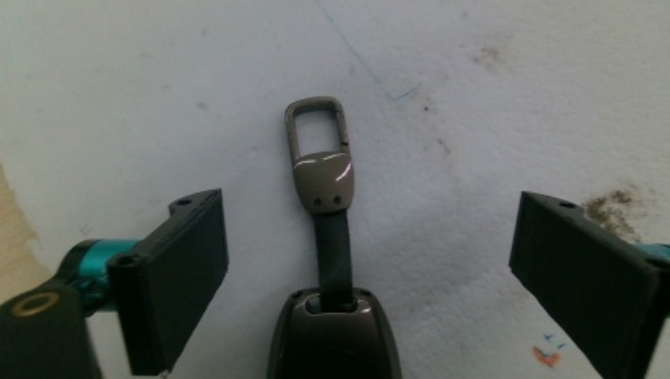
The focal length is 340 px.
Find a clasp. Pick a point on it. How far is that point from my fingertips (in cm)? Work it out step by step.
Where the fingertips would meet: at (364, 212), depth ≈ 11.4 cm
Clasp: at (316, 131), depth ≈ 12.8 cm
Forward = object depth - fingertip depth = 12.8 - 11.4 = 1.4 cm
Right of the fingertips ≈ -1.6 cm
Down from the fingertips ≈ -2.9 cm
Distance = √(forward² + right² + down²) = √(1.4² + (-1.6)² + (-2.9)²) = 3.6 cm
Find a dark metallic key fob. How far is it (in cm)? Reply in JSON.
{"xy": [334, 335], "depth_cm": 10.0}
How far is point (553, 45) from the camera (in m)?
0.13
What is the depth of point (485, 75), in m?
0.13
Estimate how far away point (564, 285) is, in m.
0.08
